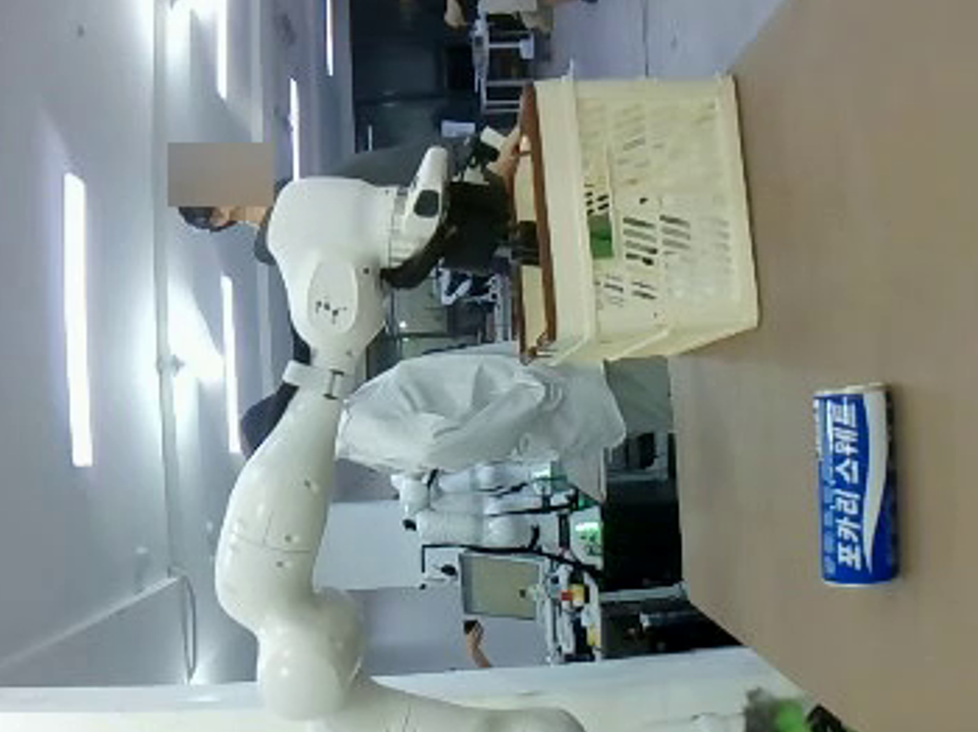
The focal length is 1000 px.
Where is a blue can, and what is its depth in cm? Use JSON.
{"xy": [853, 481], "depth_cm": 64.2}
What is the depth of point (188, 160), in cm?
232.0
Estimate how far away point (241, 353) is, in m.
5.261
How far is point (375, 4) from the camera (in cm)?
632.6
